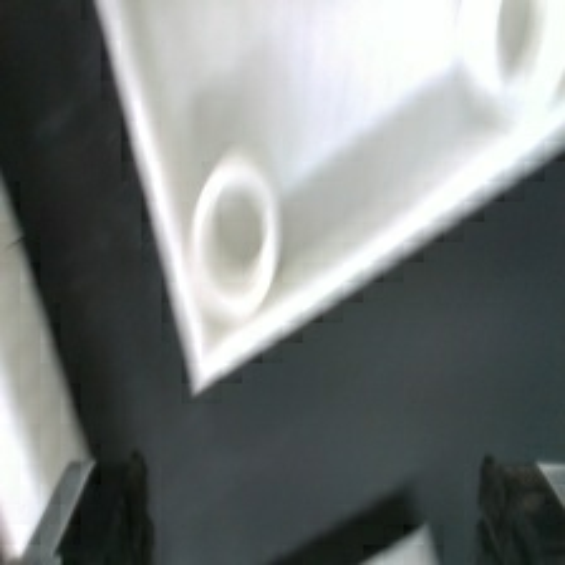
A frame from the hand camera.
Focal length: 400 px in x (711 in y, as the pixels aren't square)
[request] Can you see whether point 435,432 or point 425,117 is farther from the camera?
[reply] Point 435,432 is more distant.
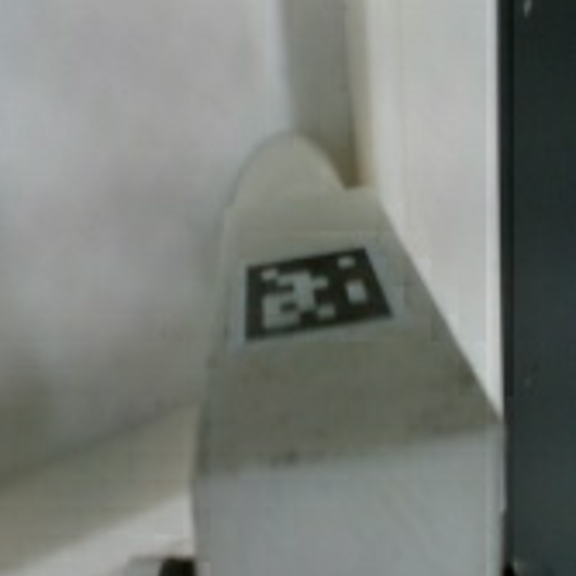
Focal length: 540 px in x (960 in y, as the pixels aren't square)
[request] Can you see whether point 553,308 or point 481,198 is farther from the camera?
[reply] Point 553,308 is more distant.
